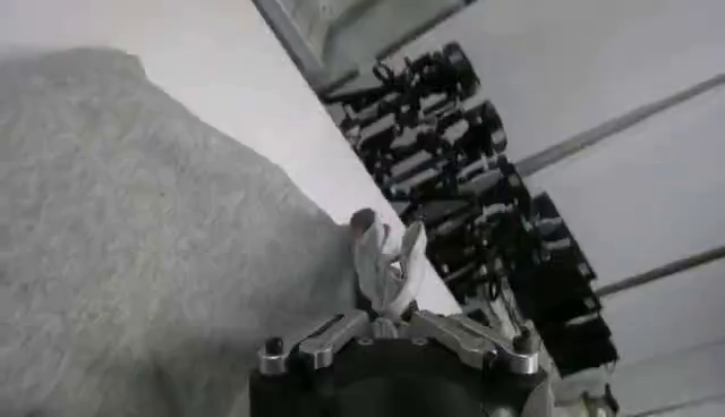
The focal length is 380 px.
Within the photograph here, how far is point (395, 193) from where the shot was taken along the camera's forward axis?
4.657 feet

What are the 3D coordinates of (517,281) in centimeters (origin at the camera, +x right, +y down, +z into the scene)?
(70.4, 31.2, 171.1)

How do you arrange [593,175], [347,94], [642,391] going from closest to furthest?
[347,94] → [593,175] → [642,391]

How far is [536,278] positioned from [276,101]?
155.6cm

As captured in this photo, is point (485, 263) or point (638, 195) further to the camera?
point (638, 195)

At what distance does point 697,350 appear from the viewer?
2868mm

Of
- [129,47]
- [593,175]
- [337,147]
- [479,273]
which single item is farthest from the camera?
[593,175]

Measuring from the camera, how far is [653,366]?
2.948 metres

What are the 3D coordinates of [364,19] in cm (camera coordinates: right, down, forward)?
(0.1, -52.7, 101.4)

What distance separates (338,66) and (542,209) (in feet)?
4.794

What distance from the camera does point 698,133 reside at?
1.775 m

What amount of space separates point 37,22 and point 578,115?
75.74 inches

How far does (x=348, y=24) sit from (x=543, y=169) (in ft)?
4.201

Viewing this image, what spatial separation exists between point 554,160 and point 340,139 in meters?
1.592

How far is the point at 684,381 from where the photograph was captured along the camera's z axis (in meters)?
2.948

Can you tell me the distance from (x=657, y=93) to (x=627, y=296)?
4.656ft

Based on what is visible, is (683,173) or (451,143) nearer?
(451,143)

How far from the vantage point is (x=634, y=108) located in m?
1.693

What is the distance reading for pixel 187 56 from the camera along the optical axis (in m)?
0.308

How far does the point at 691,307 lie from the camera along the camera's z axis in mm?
2556

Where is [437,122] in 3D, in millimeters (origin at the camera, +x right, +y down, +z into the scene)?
(229, -280, 1156)

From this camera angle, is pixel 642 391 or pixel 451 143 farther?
pixel 642 391

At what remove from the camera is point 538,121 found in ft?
5.619
